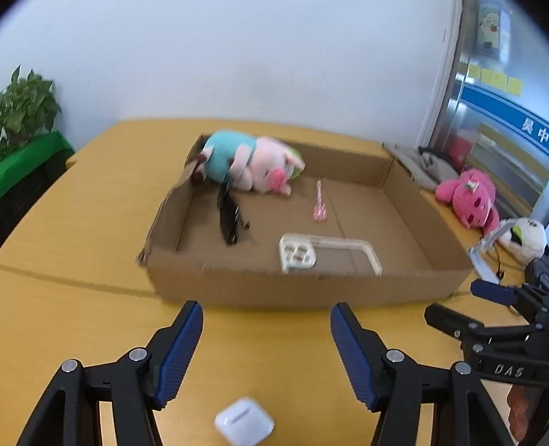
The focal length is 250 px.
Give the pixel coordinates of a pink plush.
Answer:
[471, 198]

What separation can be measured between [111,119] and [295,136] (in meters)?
0.744

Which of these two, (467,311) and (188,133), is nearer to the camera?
(467,311)

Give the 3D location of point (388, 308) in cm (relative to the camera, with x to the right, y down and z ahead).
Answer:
(15.6, 11.4, 30.1)

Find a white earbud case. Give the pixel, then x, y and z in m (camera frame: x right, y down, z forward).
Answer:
[244,423], at (-0.024, 0.167, 0.159)

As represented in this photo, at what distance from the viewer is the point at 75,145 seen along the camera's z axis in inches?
32.50

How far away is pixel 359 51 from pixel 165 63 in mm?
709

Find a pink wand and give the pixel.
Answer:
(320, 204)

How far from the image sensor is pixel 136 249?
0.315 m

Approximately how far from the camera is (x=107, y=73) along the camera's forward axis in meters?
0.673

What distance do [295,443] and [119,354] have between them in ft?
0.650

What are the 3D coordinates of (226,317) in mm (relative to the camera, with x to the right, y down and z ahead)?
(-54, 106, 262)

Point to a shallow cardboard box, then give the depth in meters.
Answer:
(297, 289), 0.241 meters

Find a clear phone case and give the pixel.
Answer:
(325, 254)

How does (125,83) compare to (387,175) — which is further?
(125,83)

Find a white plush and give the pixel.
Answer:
(524,236)

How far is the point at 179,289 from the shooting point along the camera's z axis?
237 mm

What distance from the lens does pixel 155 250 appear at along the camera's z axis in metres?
0.208

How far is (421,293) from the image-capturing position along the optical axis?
28.7cm

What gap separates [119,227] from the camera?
1.128ft

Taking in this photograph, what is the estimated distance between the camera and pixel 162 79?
74.6cm

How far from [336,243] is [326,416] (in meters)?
0.251

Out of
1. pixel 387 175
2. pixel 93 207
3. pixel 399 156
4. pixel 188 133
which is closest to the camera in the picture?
pixel 93 207
